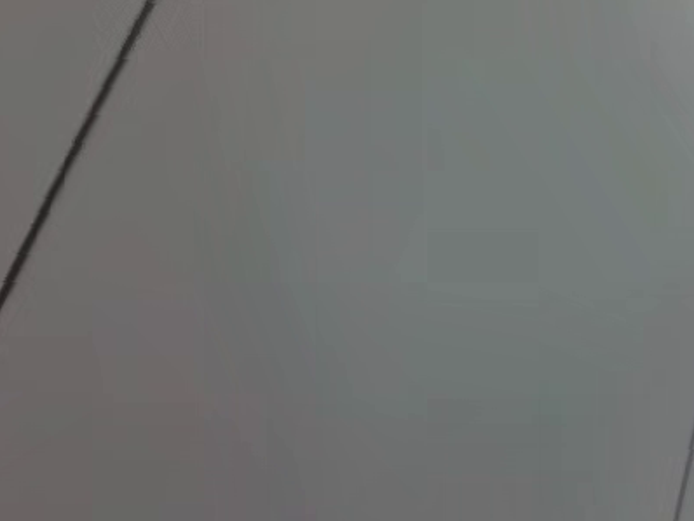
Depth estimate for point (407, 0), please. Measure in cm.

53

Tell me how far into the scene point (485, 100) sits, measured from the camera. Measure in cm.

56

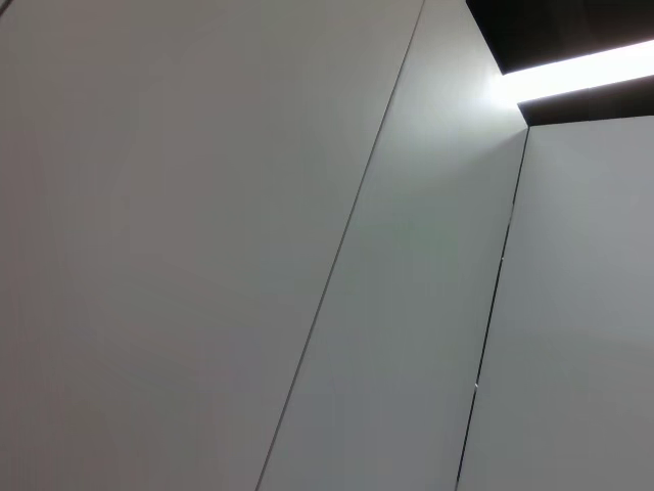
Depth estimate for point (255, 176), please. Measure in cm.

62

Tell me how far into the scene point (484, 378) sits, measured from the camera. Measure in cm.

106

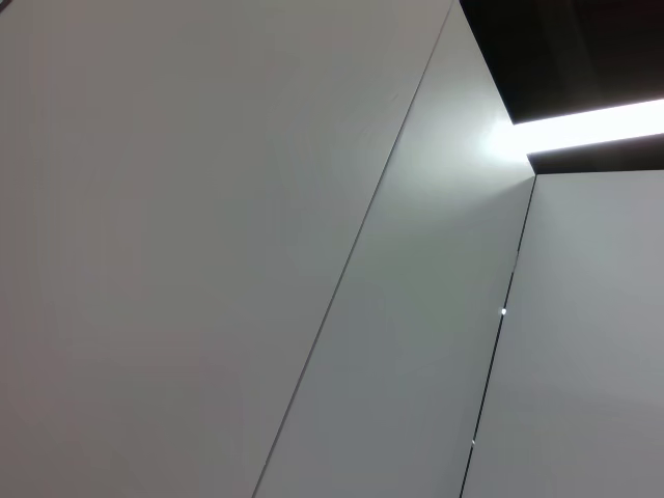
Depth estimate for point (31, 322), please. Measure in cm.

42

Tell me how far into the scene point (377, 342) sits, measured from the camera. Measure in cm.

77

